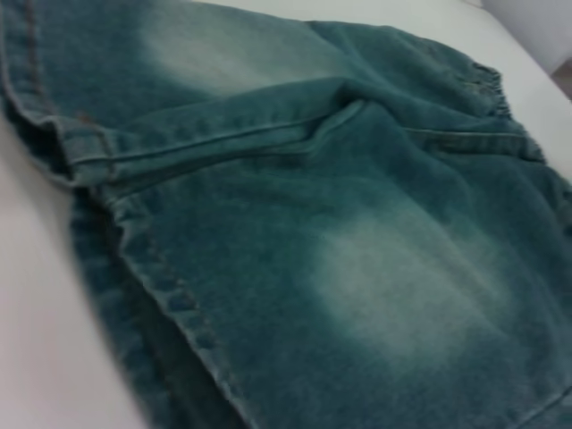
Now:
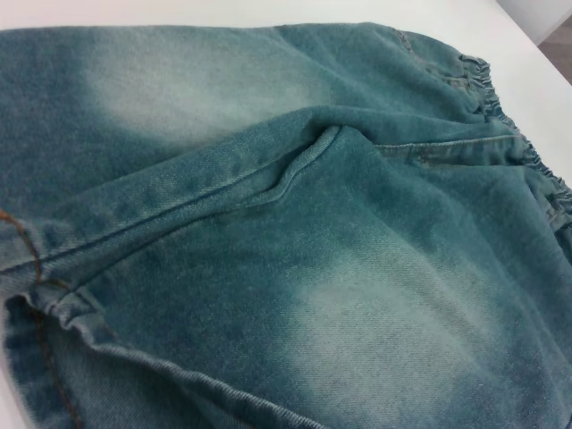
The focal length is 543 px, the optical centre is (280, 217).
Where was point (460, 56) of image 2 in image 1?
[474, 64]
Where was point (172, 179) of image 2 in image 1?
[221, 114]
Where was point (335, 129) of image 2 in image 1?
[362, 101]
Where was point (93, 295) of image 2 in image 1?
[144, 203]
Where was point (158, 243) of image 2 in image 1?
[203, 170]
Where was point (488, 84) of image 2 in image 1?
[499, 92]
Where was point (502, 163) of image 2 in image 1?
[514, 158]
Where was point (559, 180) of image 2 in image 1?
[568, 181]
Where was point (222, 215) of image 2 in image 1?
[260, 158]
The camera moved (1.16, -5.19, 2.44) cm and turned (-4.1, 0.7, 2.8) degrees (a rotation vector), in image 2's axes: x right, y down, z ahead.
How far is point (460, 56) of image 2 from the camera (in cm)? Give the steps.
Match in image 1: (474, 64)
Lens distortion: small
Corrected for the turn = (474, 64) rotated by (4.1, -0.7, -2.8) degrees = (462, 12)
Disparity in y = 12 - 56 = -44 px
Pixels from centre = 12 - 217 = -205 px
Depth = (focal length * move down - pixels from centre * move ahead) / disparity = (543 * (-5.19) - (-205) * 2.44) / (-44) = (-2818.17 - (-500.2)) / (-44) = -2317.97 / (-44) = 52.7 cm
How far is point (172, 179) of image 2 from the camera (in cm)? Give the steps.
Match in image 1: (221, 114)
Lens distortion: small
Corrected for the turn = (221, 114) rotated by (4.1, -0.7, -2.8) degrees = (207, 76)
Disparity in y = 76 - 179 = -103 px
Pixels from centre = 76 - 217 = -141 px
Depth = (focal length * move down - pixels from centre * move ahead) / disparity = (543 * (-5.19) - (-141) * 2.44) / (-103) = (-2818.17 - (-344.04)) / (-103) = -2474.13 / (-103) = 24.0 cm
